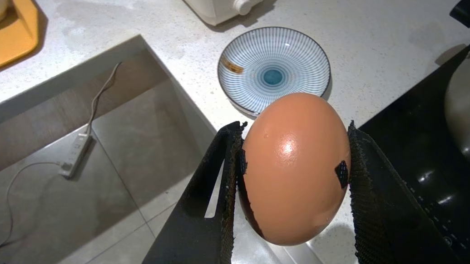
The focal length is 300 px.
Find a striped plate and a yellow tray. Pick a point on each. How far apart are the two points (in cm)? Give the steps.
Striped plate: pixel (273, 65), depth ≈ 50.3 cm
Yellow tray: pixel (7, 39), depth ≈ 53.0 cm
Gap across the image ≈ 48.8 cm
Depth gap = 53.0 - 50.3 = 2.7 cm
Total distance = √(gap across the image² + depth gap²) = √(48.8² + 2.7²) = 48.9 cm
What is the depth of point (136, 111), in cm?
146.0
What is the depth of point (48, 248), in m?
1.172
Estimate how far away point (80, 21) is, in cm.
55.4
